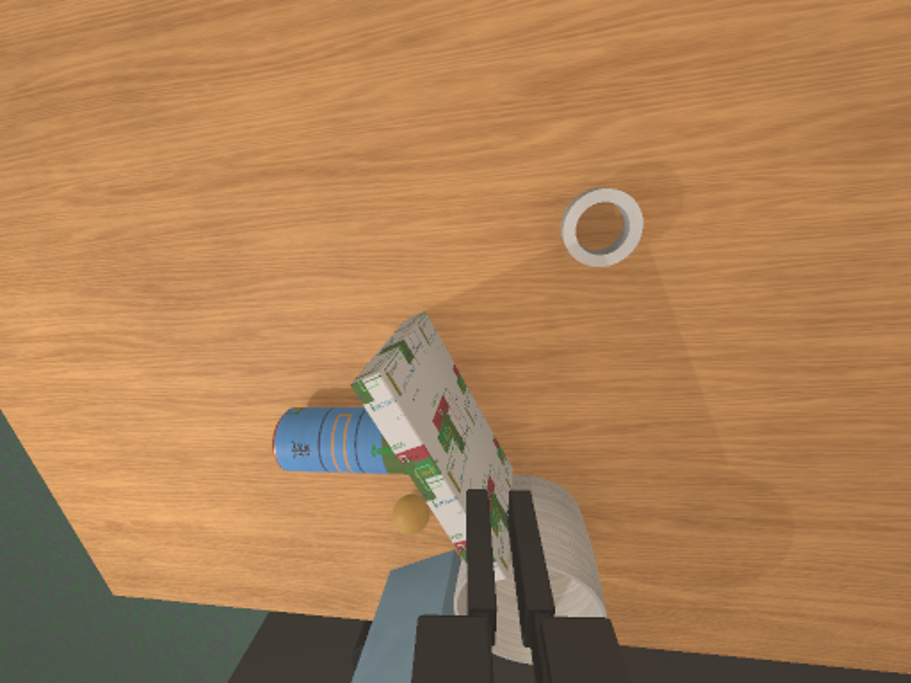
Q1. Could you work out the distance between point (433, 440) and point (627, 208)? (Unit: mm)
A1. 181 mm.

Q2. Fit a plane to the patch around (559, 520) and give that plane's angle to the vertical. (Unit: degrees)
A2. 5°.

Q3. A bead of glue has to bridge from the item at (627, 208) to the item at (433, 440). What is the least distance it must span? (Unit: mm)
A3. 112 mm.

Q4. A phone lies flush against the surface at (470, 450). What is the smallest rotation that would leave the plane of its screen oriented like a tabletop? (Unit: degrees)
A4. 90°.

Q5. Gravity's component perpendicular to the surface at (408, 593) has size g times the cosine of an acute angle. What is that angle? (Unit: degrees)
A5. 90°.

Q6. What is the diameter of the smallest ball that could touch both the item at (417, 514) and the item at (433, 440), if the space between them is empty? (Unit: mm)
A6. 66 mm.

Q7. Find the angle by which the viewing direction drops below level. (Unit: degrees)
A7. 66°.

